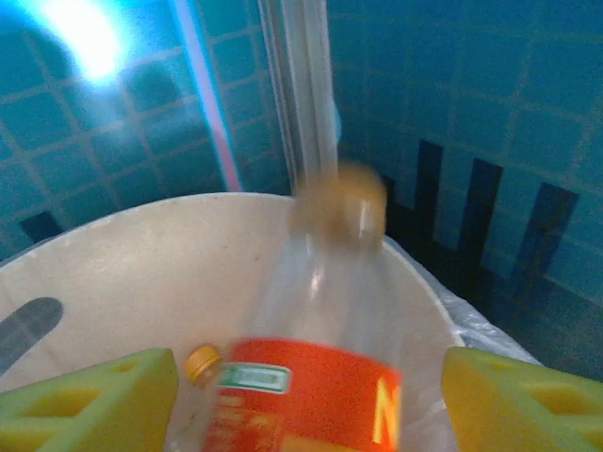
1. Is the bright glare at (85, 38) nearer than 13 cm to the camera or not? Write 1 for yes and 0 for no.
0
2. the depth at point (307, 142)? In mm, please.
337 mm.
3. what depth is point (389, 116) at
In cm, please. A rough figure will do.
28 cm.
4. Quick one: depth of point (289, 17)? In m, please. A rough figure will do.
0.27 m.
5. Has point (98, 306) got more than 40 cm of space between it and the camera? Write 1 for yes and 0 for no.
0
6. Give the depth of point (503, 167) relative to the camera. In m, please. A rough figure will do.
0.22 m.
